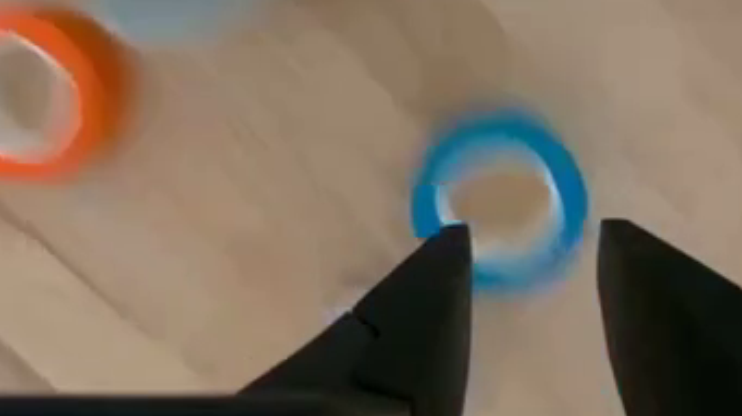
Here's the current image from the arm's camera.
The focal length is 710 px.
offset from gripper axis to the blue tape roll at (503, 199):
0.3 centimetres to the right and 5.7 centimetres down
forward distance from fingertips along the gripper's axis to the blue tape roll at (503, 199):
13.5 centimetres
